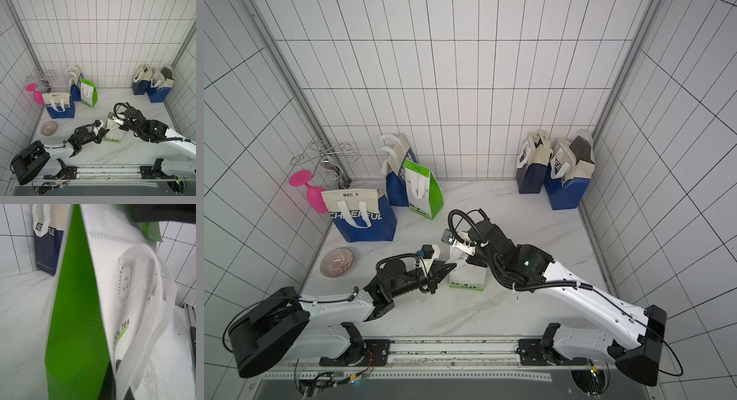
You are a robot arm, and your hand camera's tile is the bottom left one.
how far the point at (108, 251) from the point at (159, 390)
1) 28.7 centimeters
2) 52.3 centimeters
1) 28.7 centimeters
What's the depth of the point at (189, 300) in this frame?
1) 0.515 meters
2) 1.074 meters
1) 0.515 meters
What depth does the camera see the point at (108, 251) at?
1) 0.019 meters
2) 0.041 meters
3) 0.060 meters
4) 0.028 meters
3) 0.060 meters
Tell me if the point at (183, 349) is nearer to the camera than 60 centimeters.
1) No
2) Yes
2) Yes
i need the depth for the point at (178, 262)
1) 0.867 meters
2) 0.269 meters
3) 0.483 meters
3) 0.483 meters
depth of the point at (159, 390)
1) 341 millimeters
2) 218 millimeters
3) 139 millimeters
2) 218 millimeters
